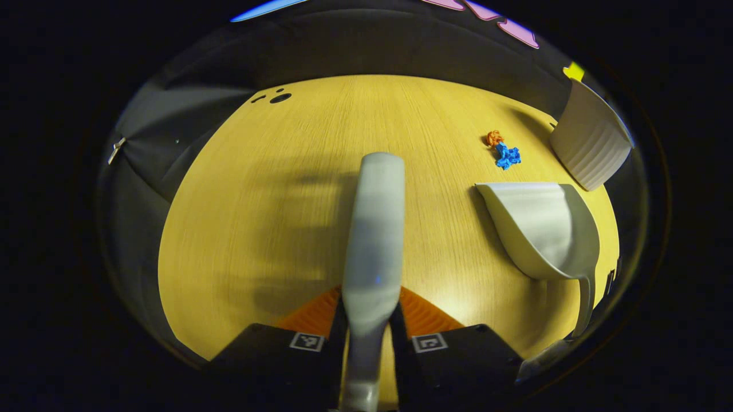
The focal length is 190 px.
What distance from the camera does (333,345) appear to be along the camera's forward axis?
7.0 cm

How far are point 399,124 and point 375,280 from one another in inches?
9.46

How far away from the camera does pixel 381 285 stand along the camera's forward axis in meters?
0.104

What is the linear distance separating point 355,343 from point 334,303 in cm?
3.6

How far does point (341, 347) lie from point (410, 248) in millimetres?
115

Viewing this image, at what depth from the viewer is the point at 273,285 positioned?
0.147 metres

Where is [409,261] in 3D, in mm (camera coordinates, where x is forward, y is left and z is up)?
(159, -39, -53)

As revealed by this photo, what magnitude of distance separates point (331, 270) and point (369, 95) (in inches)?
13.35

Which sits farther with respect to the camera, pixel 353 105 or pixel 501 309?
pixel 353 105

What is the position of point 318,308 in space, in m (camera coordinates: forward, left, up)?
(0.100, 0.032, -0.072)

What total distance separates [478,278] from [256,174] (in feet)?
0.957

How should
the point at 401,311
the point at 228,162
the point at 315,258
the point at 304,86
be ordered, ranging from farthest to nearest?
the point at 304,86
the point at 228,162
the point at 315,258
the point at 401,311

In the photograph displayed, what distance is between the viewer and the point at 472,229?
17.0cm

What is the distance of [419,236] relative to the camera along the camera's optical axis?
169 mm

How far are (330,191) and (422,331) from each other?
168 mm

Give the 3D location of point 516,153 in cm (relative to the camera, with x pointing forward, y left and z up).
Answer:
(19.6, -22.6, 9.8)

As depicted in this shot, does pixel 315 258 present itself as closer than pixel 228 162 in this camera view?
Yes

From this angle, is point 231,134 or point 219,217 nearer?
point 219,217

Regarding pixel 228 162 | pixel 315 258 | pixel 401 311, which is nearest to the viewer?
pixel 401 311

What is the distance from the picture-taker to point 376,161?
5.52 inches

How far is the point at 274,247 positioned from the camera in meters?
0.164

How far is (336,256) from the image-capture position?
16.1 centimetres

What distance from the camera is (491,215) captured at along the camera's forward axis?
170 mm
